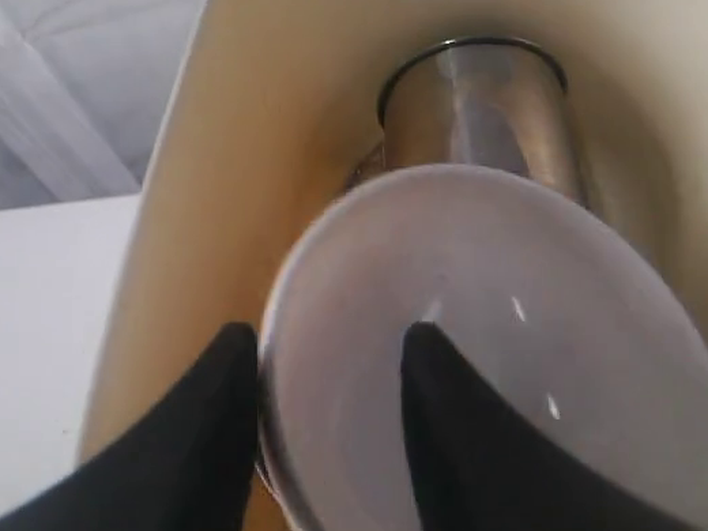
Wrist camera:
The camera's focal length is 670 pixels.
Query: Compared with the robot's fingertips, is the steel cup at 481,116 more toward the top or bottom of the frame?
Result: Top.
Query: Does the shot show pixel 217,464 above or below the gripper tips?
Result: Below.
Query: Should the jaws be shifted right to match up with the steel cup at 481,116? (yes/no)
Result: Yes.
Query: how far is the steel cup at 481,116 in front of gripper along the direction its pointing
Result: 16.0 centimetres.
